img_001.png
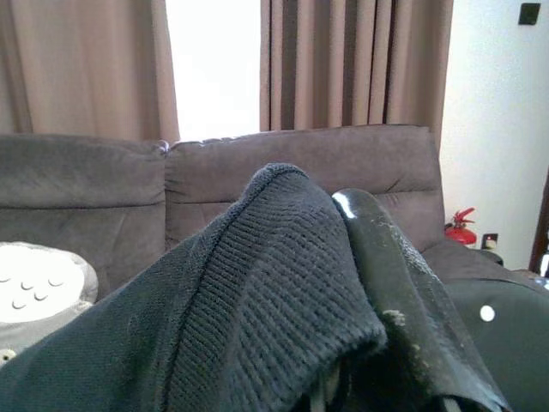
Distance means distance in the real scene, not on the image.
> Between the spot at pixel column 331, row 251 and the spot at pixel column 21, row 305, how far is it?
84.3 cm
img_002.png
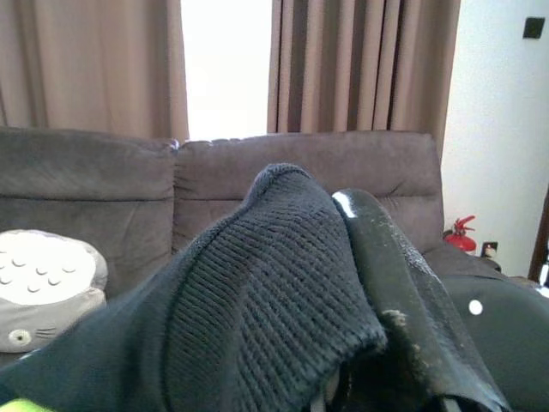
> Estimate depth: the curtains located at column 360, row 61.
122.1 cm
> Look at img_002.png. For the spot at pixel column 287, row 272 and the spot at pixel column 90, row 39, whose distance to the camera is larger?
the spot at pixel column 90, row 39
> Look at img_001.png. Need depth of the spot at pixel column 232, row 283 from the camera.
7.1 cm
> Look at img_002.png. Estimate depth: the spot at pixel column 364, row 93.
123.6 cm
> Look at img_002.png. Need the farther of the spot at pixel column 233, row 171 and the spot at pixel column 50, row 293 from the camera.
the spot at pixel column 233, row 171
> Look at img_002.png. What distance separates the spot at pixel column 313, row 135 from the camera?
108.5 cm
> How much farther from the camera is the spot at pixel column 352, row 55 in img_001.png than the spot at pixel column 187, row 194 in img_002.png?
16.2 cm
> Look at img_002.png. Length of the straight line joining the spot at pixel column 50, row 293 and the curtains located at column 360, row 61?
115.0 cm
